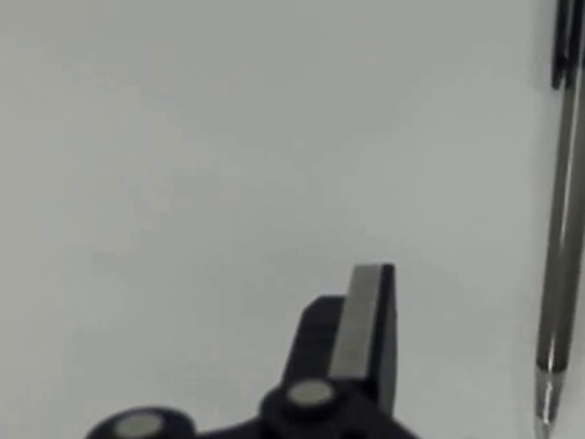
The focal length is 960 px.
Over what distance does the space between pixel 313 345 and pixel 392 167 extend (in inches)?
3.50

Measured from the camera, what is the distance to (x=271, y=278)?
0.792ft

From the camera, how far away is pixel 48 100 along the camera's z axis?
9.08 inches

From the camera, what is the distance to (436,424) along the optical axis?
0.253 m

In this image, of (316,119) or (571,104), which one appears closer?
(571,104)

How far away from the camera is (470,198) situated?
0.704 feet

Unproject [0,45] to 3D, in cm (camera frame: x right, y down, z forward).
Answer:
(-6.3, -3.9, 22.6)

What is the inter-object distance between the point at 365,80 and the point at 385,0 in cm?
1.9

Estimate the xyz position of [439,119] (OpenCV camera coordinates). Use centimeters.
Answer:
(3.2, -2.2, 20.6)

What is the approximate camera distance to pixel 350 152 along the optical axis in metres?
0.216

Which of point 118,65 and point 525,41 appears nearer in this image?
point 525,41

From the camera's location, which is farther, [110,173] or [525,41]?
[110,173]

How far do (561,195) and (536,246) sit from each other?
0.016m

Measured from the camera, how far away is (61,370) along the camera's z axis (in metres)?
0.278

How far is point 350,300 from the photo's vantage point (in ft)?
0.477

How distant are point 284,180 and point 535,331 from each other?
0.233 feet

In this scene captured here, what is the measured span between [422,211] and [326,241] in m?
0.026

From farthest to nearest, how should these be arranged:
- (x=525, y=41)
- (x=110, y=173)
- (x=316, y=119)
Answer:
(x=110, y=173)
(x=316, y=119)
(x=525, y=41)

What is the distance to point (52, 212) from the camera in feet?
0.815

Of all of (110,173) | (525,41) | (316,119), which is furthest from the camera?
(110,173)

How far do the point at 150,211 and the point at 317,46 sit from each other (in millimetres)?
63

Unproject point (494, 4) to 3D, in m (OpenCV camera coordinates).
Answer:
(0.041, -0.043, 0.189)

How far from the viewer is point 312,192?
0.738ft
